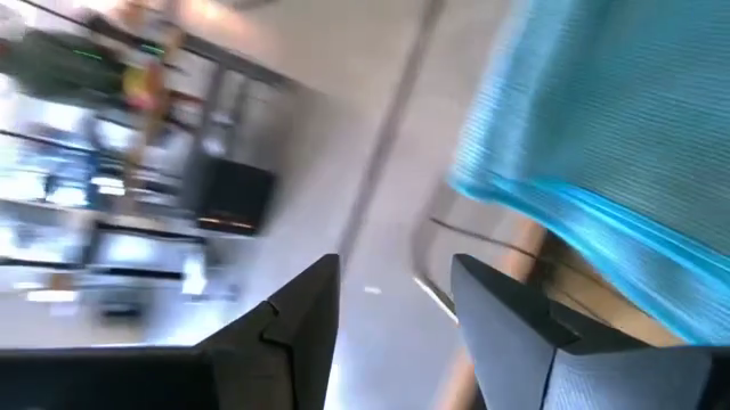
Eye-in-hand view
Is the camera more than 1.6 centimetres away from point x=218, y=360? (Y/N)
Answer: Y.
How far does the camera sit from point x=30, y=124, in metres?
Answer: 2.383 metres.
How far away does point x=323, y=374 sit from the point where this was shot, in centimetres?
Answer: 8.1 centimetres.
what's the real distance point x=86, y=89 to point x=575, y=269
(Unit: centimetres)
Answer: 304.0 centimetres.
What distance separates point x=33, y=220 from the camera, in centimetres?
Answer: 249.8 centimetres.
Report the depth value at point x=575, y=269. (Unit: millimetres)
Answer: 230 millimetres.
